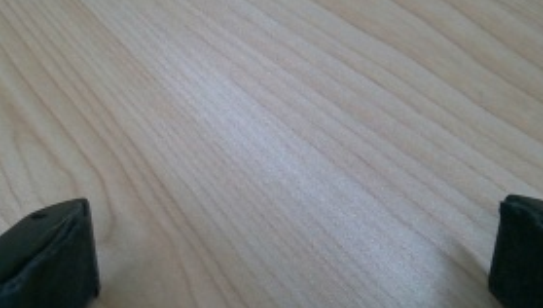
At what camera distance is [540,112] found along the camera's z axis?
0.12 metres

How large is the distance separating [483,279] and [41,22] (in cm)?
14.7

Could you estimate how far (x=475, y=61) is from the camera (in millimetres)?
134

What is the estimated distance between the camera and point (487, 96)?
0.13 metres

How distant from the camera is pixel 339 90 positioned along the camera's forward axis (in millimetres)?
126

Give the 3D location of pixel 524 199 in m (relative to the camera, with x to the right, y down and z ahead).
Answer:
(0.049, 0.009, 0.083)

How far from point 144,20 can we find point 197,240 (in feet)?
0.25

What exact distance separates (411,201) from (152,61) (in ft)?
0.28

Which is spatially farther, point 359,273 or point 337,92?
point 337,92

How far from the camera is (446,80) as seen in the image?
12.9cm

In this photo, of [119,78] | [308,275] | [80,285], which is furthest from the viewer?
[119,78]

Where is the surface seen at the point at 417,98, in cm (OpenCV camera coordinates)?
(4.2, -1.6, 12.6)

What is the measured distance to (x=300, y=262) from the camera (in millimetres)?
99

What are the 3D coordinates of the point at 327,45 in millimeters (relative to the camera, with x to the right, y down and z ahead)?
(17, -33, 135)

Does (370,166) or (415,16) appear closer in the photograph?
(370,166)

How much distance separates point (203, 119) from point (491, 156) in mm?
79

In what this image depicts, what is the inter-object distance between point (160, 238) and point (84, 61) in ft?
0.21

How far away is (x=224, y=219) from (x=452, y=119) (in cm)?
7.0

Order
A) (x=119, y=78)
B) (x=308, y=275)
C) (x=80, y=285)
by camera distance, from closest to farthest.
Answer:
(x=80, y=285) < (x=308, y=275) < (x=119, y=78)

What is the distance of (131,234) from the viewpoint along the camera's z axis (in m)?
0.10

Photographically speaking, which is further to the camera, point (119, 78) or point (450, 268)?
point (119, 78)

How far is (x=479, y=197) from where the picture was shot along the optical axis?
0.11m

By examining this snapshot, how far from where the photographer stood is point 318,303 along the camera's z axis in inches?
3.70
